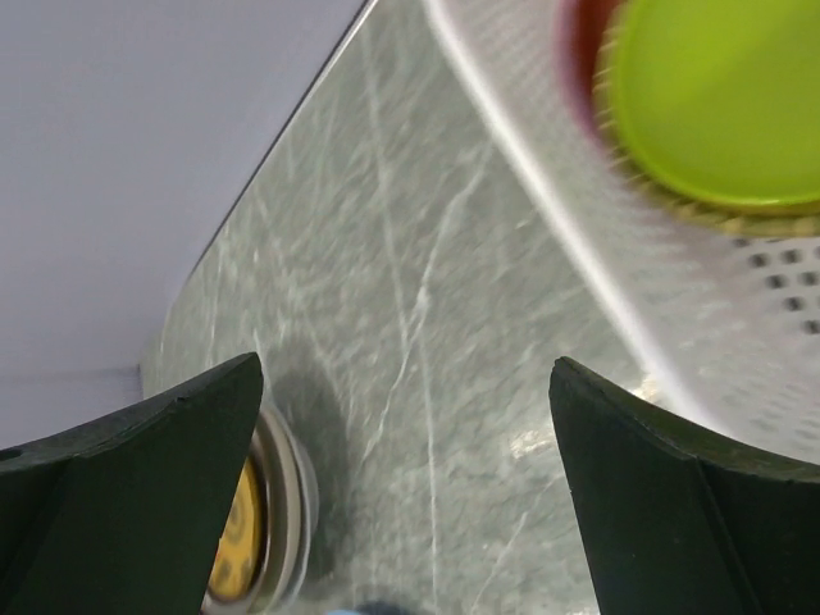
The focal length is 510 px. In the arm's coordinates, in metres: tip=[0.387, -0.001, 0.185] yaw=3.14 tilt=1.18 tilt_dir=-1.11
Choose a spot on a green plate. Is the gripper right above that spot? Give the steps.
Green plate: at (713, 89)
Spot straight below the gripper: (653, 360)
Error right in the image ≈ 0.050 m
Error up in the image ≈ 0.114 m
Image right, in the arm's axes = (cos(yaw), sin(yaw)) = (cos(3.14), sin(3.14)) = (-1.000, 0.002)
Image up, in the arm's axes = (-sin(yaw), cos(yaw)) = (-0.002, -1.000)
Move = error right × image right + error up × image up = 0.050 × (-1.000, 0.002) + 0.114 × (-0.002, -1.000) = (-0.050, -0.114) m
Goal = tip + move = (0.387, -0.001) + (-0.050, -0.114) = (0.337, -0.115) m
Distance to move = √((-0.050)² + (-0.114)²) = 0.124 m
Lined up (within 0.02 m)? 0.124 ≥ 0.02, so no
